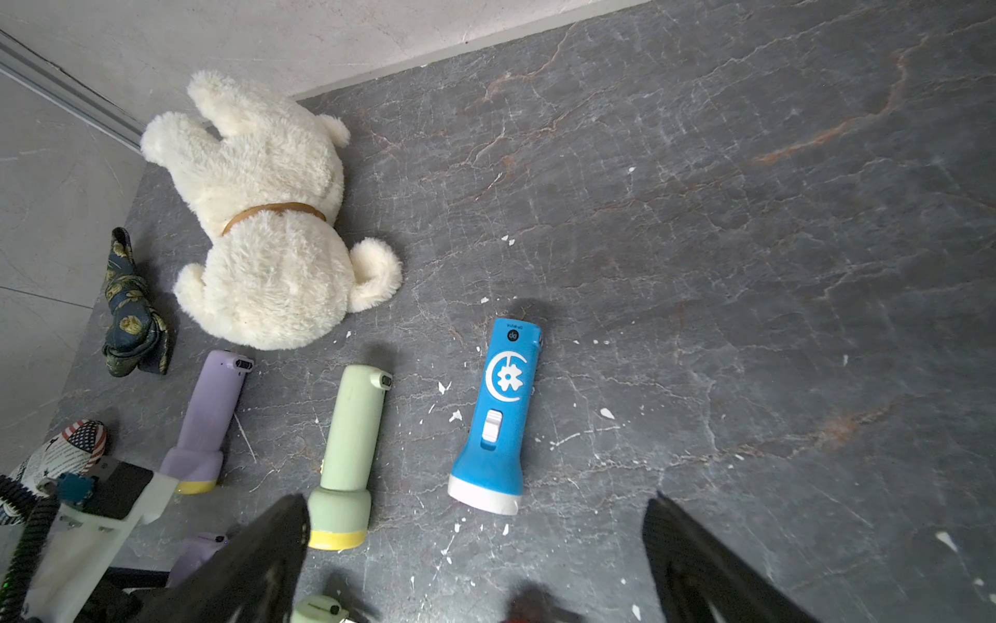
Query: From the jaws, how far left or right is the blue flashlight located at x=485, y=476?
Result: right 2 mm
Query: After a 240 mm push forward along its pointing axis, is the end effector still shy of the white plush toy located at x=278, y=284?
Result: no
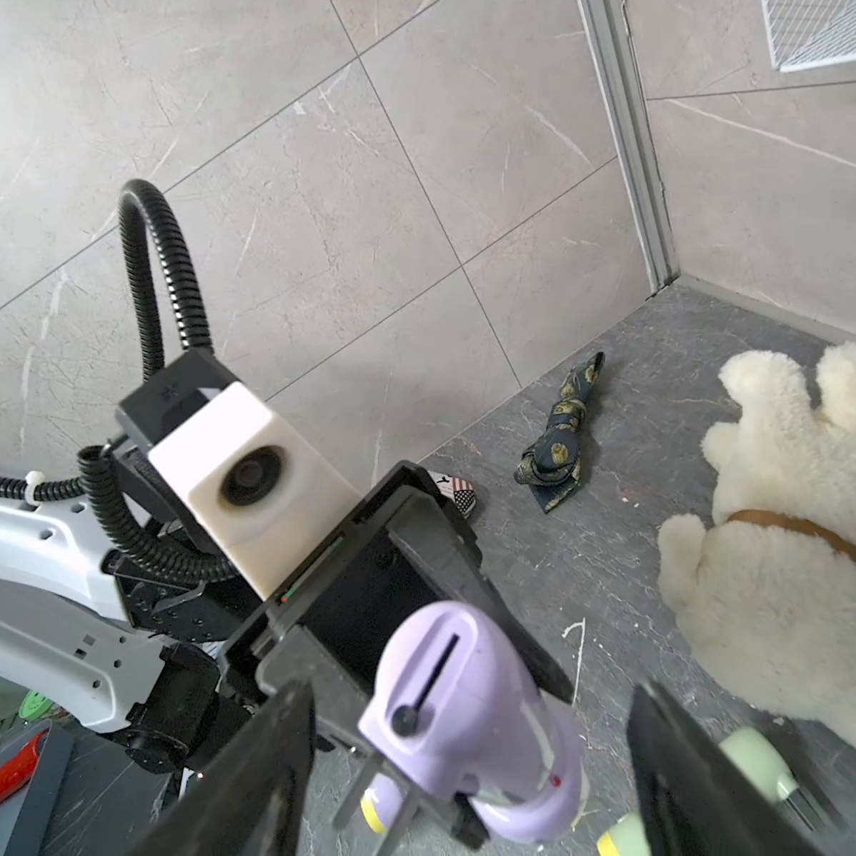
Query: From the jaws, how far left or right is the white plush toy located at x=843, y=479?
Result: right 234 mm
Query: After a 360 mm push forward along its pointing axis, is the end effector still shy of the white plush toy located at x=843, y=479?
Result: no
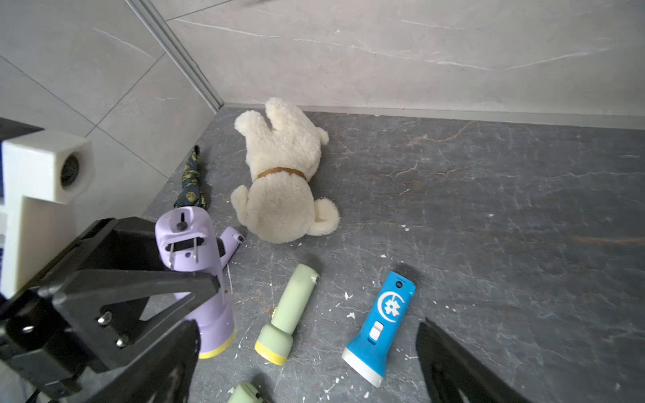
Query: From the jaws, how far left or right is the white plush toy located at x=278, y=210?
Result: left 49 mm
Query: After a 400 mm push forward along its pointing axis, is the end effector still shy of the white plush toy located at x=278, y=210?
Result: no
